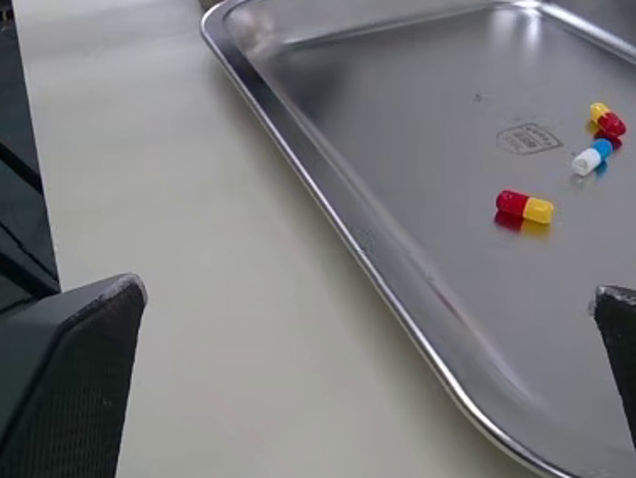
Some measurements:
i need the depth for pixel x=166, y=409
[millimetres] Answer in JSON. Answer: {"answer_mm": 168}
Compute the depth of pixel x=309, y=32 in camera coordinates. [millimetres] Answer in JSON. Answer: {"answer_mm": 340}
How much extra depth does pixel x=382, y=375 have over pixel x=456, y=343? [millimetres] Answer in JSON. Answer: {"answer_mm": 24}
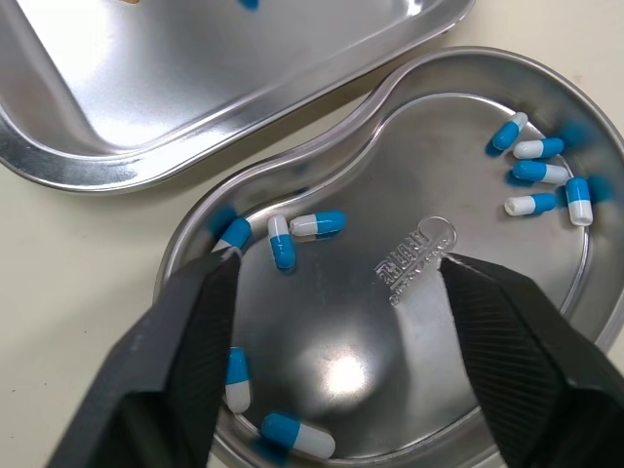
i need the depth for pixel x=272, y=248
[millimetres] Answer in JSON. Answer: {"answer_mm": 137}
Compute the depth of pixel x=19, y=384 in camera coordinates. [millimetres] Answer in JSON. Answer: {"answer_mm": 120}
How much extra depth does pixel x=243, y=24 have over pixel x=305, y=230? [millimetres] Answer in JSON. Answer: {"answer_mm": 35}
